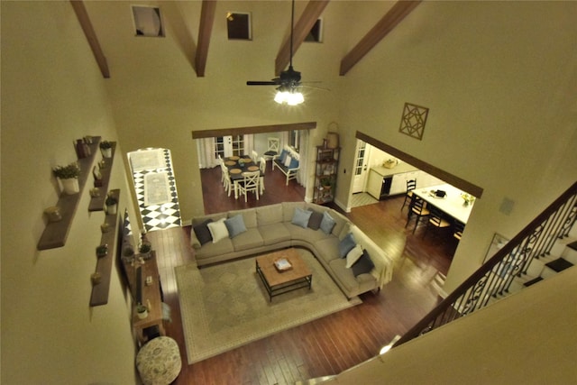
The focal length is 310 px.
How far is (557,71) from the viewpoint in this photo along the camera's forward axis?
3.74 metres

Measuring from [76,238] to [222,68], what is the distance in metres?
4.94

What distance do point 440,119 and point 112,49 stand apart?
6.02 meters

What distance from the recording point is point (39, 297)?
1.73m

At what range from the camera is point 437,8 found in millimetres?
5039

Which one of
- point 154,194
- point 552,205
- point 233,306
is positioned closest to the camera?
point 552,205

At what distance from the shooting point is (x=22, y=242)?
5.37ft

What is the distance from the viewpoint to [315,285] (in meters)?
5.87

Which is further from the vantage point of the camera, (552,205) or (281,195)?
(281,195)

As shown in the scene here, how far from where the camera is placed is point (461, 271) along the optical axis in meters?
5.41

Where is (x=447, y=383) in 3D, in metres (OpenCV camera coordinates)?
(0.51, 0.62, 0.99)

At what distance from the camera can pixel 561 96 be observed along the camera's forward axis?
3.74 m

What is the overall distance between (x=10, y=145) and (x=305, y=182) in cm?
797

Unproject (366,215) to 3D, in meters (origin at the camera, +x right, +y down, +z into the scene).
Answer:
(2.14, 0.62, 8.38)

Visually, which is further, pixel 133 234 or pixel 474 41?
pixel 133 234

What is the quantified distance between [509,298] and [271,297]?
444cm

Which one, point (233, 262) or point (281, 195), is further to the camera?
point (281, 195)

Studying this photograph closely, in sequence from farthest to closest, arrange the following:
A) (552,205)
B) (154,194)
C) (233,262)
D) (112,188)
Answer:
1. (154,194)
2. (233,262)
3. (112,188)
4. (552,205)

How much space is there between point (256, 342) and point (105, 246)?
2776 millimetres

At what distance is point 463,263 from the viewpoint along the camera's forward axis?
534 centimetres

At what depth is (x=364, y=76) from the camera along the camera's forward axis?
695 cm

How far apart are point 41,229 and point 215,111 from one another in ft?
17.4

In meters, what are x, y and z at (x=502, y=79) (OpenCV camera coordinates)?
(3.02, -1.59, 4.31)
